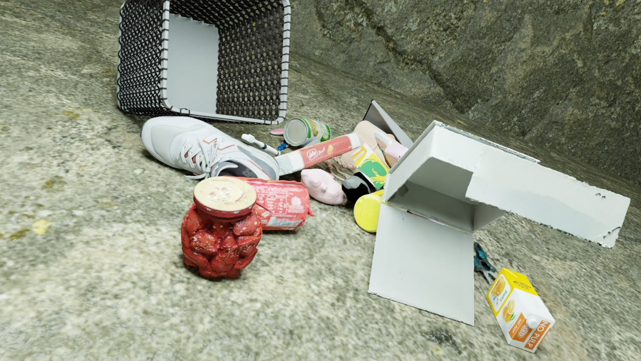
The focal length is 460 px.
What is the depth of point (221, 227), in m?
0.49
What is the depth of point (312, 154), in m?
0.89
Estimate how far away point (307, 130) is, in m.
1.06
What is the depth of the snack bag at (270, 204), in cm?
66.4
